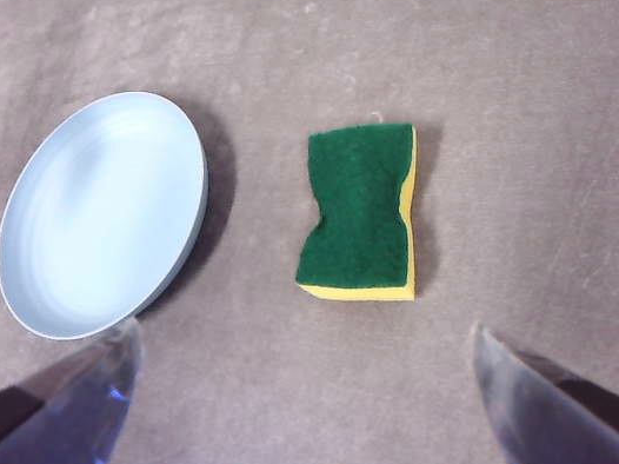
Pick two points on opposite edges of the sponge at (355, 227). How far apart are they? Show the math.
Actual size ≈ 10.2 cm
Edges: (355, 299), (357, 126)
Apparent size = sqrt((357 - 355)^2 + (299 - 126)^2) = 173 px
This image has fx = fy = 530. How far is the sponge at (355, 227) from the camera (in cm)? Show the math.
Depth = focal length * actual size / apparent size = 530 * 10.2 / 173 = 31.2 cm
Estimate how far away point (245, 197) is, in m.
0.380
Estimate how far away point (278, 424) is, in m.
0.317
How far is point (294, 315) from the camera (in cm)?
33.5
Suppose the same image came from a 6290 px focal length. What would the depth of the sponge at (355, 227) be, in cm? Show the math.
Depth = focal length * actual size / apparent size = 6290 * 10.2 / 173 = 370.9 cm
